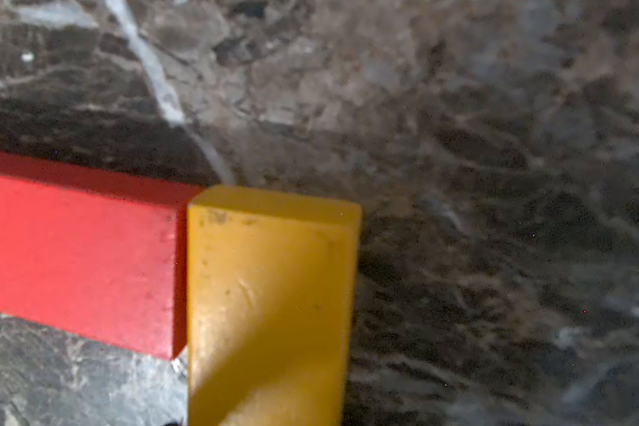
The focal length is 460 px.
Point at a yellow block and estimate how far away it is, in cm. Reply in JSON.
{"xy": [270, 244], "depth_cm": 7.6}
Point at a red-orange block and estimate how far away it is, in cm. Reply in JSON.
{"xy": [59, 244], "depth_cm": 9.0}
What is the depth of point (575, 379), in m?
0.081
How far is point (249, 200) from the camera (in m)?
0.081
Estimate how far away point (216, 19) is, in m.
0.086
